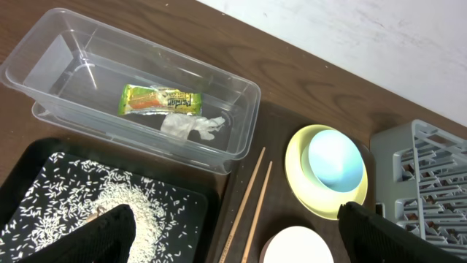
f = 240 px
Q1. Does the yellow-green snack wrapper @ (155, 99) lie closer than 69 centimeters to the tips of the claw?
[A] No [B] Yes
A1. [B]

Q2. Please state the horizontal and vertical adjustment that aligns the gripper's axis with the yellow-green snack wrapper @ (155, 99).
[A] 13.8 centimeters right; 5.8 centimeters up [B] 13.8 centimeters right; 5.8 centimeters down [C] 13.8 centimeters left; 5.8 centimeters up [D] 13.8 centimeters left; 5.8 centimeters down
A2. [D]

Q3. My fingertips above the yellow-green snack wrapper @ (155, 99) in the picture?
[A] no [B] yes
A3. [A]

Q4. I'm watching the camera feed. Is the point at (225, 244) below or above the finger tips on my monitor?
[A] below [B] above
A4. [A]

